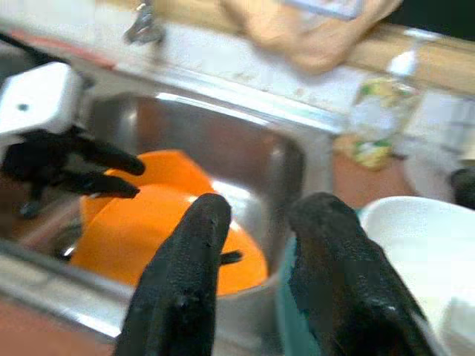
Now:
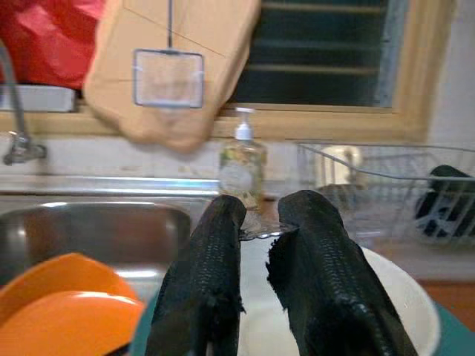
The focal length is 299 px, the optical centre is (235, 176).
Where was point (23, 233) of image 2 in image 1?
[133, 117]
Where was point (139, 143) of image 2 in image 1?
[261, 49]
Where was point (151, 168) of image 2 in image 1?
[266, 82]
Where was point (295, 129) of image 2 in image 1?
[461, 76]
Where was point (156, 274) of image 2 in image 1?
[246, 195]
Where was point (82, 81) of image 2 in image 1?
out of view
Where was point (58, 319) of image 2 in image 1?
[155, 210]
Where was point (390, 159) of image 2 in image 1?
out of view
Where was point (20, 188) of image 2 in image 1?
[134, 70]
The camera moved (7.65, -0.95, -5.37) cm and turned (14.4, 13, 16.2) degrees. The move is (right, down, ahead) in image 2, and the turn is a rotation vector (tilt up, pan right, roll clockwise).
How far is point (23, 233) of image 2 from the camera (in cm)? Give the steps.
In image 1: (133, 117)
Lens distortion: small
Corrected for the turn = (133, 117) rotated by (-14.4, -13, -16.2) degrees = (48, 234)
Disparity in x = 48 - 23 = 25 px
Pixels from centre = 48 - 235 = -187 px
Depth = (focal length * move right - pixels from centre * move ahead) / disparity = (299 * 7.65 - (-187) * (-5.37)) / 25 = (2287.35 - 1004.19) / 25 = 1283.16 / 25 = 51.3 cm
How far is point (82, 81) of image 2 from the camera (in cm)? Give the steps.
In image 1: out of view, so can't triangulate
Estimated depth: about 61.8 cm
